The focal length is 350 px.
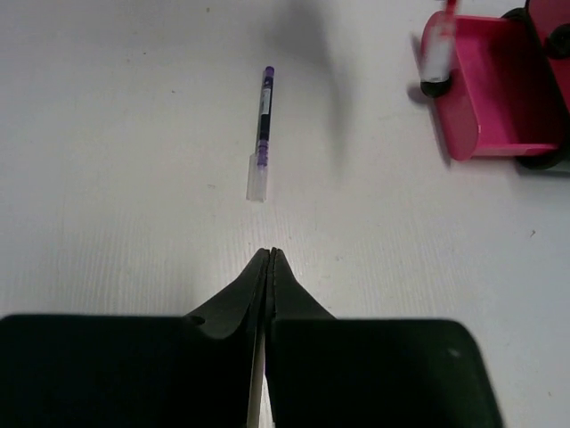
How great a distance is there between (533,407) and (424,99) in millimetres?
314

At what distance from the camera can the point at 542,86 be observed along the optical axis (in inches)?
15.23

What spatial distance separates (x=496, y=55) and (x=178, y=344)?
1.696 feet

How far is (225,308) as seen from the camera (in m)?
0.085

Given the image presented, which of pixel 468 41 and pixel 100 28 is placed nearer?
pixel 100 28

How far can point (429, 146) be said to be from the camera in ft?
1.200

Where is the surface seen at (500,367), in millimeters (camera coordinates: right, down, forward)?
(187, 129, 300)

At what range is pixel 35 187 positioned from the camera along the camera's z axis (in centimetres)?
25.9

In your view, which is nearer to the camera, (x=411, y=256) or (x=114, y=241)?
(x=114, y=241)

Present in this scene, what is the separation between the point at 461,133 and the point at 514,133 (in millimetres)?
85

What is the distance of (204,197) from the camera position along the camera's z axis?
0.288 m

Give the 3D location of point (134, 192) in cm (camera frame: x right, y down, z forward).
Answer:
(-12.0, -2.2, 27.5)

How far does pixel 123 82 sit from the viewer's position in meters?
0.305

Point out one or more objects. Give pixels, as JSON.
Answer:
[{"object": "clear pen", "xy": [261, 134]}]

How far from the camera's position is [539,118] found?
38.4 cm

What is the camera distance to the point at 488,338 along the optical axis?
12.07 inches

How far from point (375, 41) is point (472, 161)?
0.176 m

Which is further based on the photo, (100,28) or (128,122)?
(100,28)
